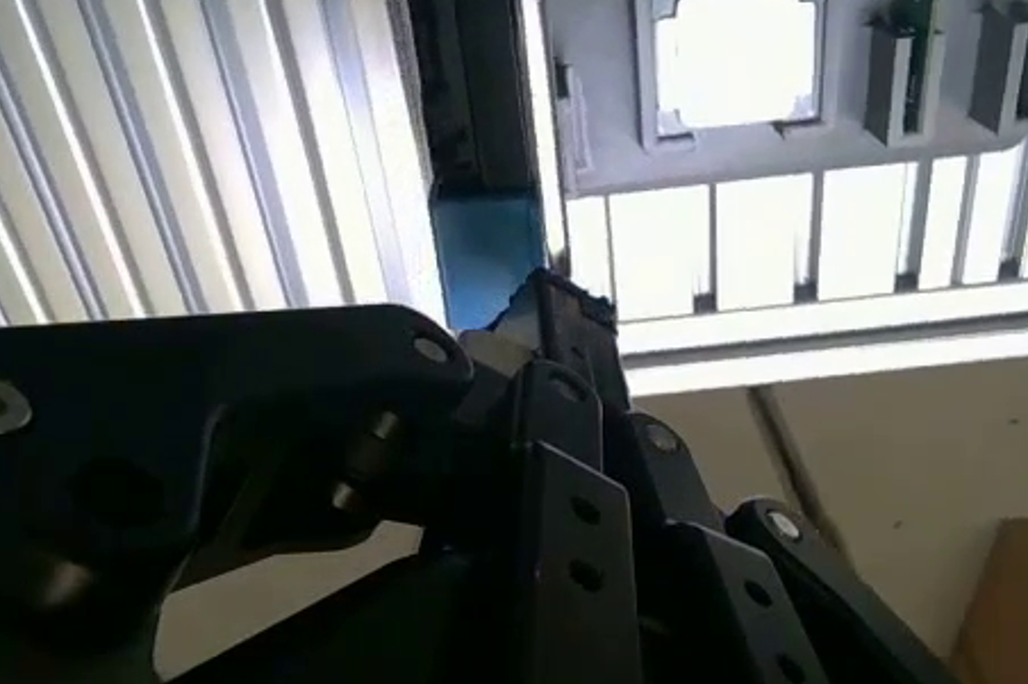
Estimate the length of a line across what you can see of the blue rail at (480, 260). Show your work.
True span ~ 1.9 cm
Opposite edges: (439, 264), (541, 255)
Span in pixels = sqrt((541 - 439)**2 + (264 - 255)**2) = 102 px
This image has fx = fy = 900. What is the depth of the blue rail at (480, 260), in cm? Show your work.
Depth = focal length * true span / span in pixels = 900 * 1.9 / 102 = 16.8 cm
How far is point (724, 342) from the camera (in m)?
0.367
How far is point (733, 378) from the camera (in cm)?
37.4
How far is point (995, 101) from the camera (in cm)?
28.8
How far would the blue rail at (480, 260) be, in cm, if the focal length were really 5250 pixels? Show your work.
Depth = focal length * true span / span in pixels = 5250 * 1.9 / 102 = 97.8 cm
